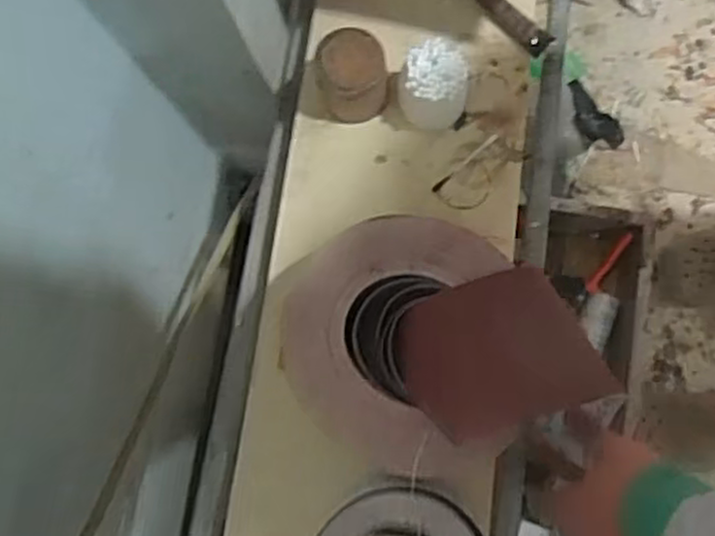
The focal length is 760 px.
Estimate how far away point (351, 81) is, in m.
0.610
